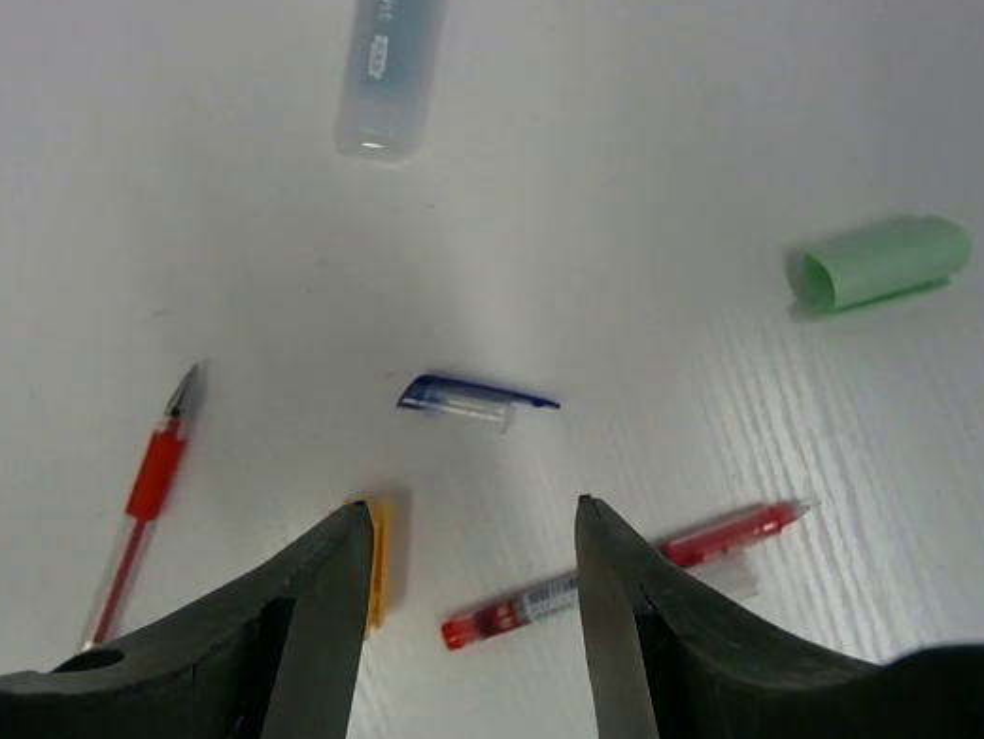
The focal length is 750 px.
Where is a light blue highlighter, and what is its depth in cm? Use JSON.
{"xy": [401, 6], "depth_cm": 22.4}
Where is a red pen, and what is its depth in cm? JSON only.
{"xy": [157, 471], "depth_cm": 24.2}
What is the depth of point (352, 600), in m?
0.127
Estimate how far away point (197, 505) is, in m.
0.247
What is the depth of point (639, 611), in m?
0.089
